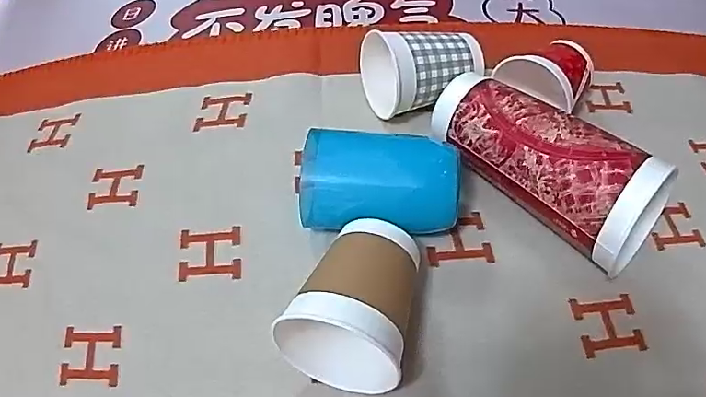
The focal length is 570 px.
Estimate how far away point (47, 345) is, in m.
0.364
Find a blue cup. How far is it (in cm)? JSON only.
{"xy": [356, 174], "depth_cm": 37.8}
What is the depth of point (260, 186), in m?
0.449
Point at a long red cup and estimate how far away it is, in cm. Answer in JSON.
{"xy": [591, 186], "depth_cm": 35.7}
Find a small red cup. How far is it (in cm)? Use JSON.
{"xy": [561, 70], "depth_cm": 43.6}
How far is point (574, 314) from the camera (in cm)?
38.8
